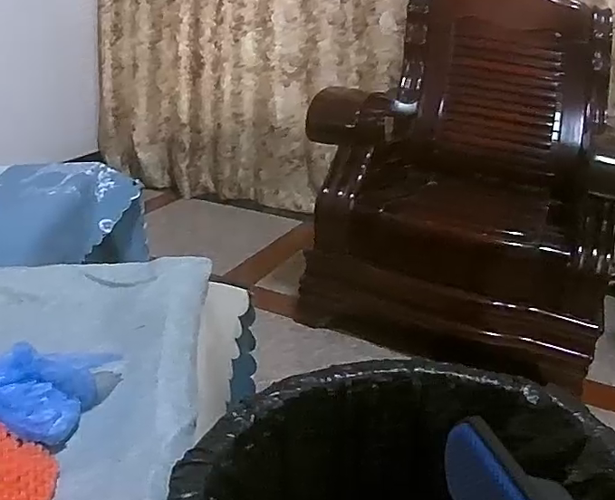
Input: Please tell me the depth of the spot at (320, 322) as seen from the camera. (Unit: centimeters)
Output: Around 151.7 centimeters.
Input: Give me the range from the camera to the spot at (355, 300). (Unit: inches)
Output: Around 56.2 inches.
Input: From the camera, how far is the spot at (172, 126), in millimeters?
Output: About 2451 millimeters from the camera.
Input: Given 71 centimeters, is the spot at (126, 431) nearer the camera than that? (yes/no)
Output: yes
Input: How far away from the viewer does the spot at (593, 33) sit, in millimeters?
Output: It's roughly 1470 millimeters from the lens.
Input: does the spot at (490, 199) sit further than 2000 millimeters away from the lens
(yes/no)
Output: no
